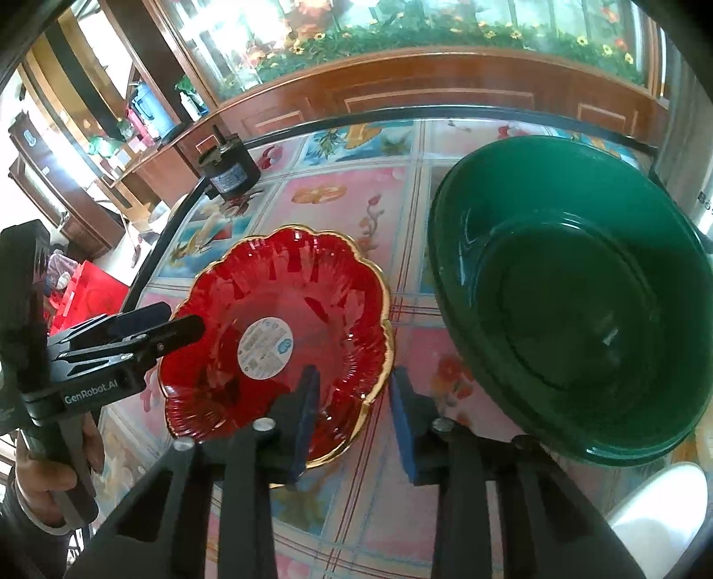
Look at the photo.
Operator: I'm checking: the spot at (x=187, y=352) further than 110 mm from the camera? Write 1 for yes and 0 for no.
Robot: 1
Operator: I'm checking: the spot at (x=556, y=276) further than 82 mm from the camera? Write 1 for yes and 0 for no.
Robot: 1
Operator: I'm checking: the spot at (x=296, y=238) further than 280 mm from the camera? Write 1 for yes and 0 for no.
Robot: 0
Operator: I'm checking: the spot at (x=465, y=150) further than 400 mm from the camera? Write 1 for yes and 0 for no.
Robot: 0
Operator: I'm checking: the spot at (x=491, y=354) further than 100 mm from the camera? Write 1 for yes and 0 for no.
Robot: 0
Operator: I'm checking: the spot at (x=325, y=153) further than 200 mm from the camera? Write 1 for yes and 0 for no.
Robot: 1
